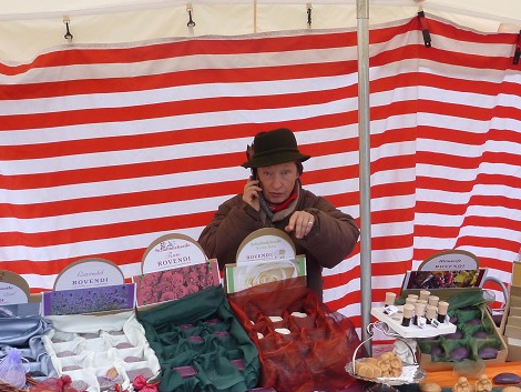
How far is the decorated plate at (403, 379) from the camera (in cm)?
228.7
